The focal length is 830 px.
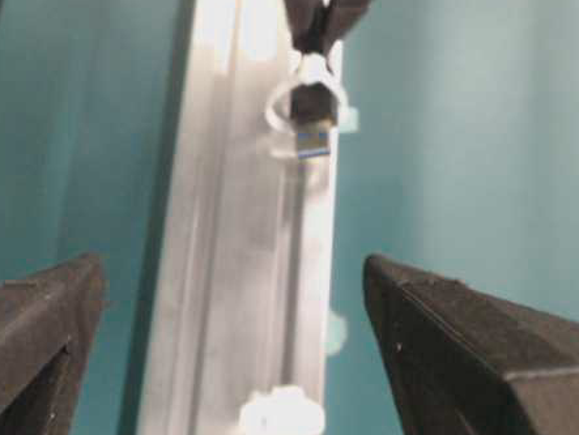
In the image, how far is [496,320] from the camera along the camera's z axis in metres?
0.11

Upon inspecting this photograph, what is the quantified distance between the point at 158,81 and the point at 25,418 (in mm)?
238

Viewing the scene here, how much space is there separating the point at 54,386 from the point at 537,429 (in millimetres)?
79

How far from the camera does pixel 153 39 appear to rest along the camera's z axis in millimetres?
354

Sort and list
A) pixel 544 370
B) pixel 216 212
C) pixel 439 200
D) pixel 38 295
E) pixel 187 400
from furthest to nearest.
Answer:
pixel 439 200
pixel 216 212
pixel 187 400
pixel 38 295
pixel 544 370

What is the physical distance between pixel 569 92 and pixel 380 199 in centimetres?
9.9

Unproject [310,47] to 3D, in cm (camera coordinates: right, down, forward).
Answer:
(0.7, -5.3, 26.2)

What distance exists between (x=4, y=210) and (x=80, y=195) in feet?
0.10

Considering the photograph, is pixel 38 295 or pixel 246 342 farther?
pixel 246 342

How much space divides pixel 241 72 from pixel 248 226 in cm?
6.6

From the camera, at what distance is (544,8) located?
0.38 m

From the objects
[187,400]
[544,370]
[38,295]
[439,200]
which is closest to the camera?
[544,370]

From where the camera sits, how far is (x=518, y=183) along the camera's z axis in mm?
340

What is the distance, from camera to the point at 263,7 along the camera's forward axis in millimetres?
341

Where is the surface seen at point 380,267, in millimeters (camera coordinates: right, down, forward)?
(16, 8, 143)

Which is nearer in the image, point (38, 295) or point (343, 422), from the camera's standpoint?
point (38, 295)

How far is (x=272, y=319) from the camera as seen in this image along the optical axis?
284mm

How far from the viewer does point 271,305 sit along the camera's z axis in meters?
0.29

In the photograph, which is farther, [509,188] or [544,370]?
[509,188]

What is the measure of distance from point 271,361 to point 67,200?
0.348 ft

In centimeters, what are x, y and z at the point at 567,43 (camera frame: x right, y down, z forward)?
(12.2, -7.6, 37.0)

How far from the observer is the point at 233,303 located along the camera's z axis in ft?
0.93

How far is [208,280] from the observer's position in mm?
288
